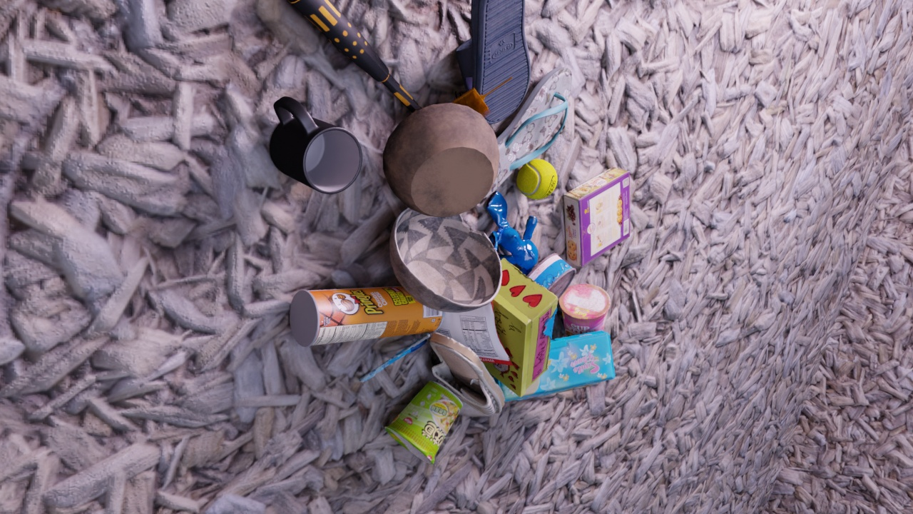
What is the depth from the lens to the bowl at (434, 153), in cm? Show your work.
Opposite edges: (382, 160), (499, 160)
Real span across the line of sight ≈ 15.8 cm
Span in the image = 499 - 382 = 117 px
Focal length ≈ 650 px
Depth = focal length * real span / span in the image = 650 * 15.8 / 117 = 87.8 cm
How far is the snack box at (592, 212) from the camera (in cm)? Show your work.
Opposite edges: (627, 171), (576, 267)
Real span across the line of sight ≈ 20.5 cm
Span in the image = sqrt((627 - 576)^2 + (267 - 171)^2) = 109 px
Depth = focal length * real span / span in the image = 650 * 20.5 / 109 = 122.2 cm
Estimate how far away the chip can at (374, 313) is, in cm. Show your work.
Opposite edges: (289, 318), (441, 312)
Real span across the line of sight ≈ 21.5 cm
Span in the image = sqrt((441 - 289)^2 + (318 - 312)^2) = 152 px
Depth = focal length * real span / span in the image = 650 * 21.5 / 152 = 91.9 cm
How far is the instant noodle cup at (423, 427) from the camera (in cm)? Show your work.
Opposite edges: (449, 391), (406, 448)
Real span across the line of sight ≈ 11.9 cm
Span in the image = sqrt((449 - 406)^2 + (448 - 391)^2) = 71 px
Depth = focal length * real span / span in the image = 650 * 11.9 / 71 = 108.9 cm
